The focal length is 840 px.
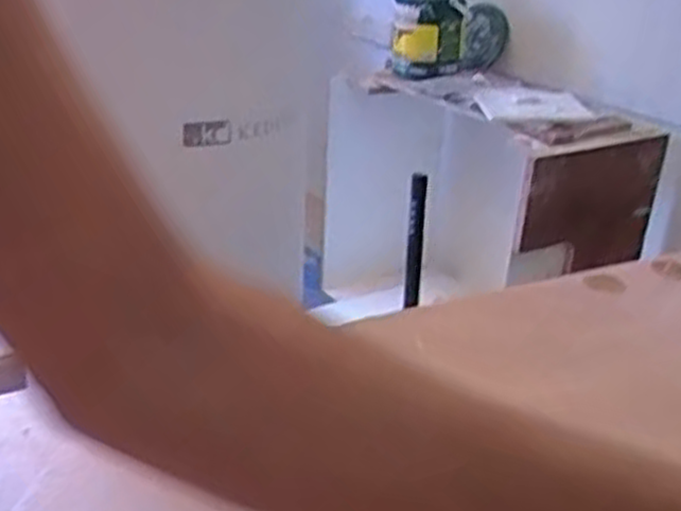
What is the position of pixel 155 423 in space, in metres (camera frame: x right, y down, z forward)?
(-0.072, 0.066, 0.328)

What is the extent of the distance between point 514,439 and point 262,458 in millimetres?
96

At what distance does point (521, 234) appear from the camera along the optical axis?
1430 mm

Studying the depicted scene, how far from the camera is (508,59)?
1837 millimetres

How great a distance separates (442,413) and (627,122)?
1257mm

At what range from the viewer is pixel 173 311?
32.2 centimetres

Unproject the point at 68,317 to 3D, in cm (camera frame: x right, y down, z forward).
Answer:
(-10.4, 2.4, 32.2)

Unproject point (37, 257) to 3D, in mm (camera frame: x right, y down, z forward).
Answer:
(-113, 1, 313)

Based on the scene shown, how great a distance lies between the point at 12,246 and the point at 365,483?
158mm

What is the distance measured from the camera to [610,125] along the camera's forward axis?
4.767 ft

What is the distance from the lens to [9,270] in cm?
31.0

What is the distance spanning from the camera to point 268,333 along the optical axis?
32.5 cm

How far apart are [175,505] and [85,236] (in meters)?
0.15

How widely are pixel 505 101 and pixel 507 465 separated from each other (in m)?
1.34

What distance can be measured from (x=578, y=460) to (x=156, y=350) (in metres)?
0.16

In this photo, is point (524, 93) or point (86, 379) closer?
point (86, 379)

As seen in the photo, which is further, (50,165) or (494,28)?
(494,28)

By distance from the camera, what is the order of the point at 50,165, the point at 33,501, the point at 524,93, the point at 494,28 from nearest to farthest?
the point at 50,165
the point at 33,501
the point at 524,93
the point at 494,28

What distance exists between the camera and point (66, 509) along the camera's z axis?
399 millimetres

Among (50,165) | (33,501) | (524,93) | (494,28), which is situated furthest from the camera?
(494,28)

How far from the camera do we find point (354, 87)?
1.81 meters

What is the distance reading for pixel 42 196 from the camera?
0.30 m
